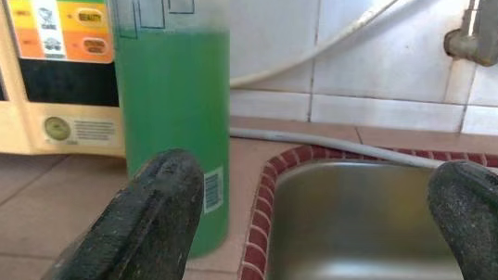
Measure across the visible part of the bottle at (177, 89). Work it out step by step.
Physical size ~ 5.8 cm
Edges: (118, 91), (229, 88)
Apparent size = sqrt((229 - 118)**2 + (91 - 88)**2) = 111 px
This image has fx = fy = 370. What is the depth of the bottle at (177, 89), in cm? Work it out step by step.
Depth = focal length * physical size / apparent size = 370 * 5.8 / 111 = 19.3 cm
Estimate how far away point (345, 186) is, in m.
0.395
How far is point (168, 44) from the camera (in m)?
0.175
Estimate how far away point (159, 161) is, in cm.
8.9
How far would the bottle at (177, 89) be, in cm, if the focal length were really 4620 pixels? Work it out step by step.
Depth = focal length * physical size / apparent size = 4620 * 5.8 / 111 = 241.4 cm
